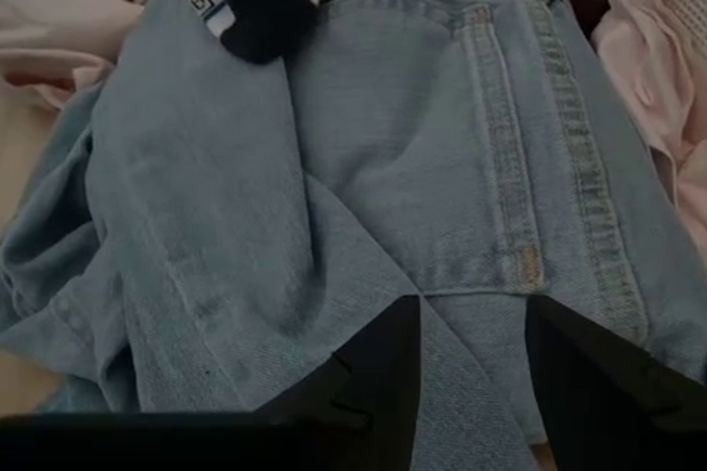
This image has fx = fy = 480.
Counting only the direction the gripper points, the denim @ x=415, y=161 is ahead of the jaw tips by 8.7 cm.
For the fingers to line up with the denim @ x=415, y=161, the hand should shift 1.5 cm left.
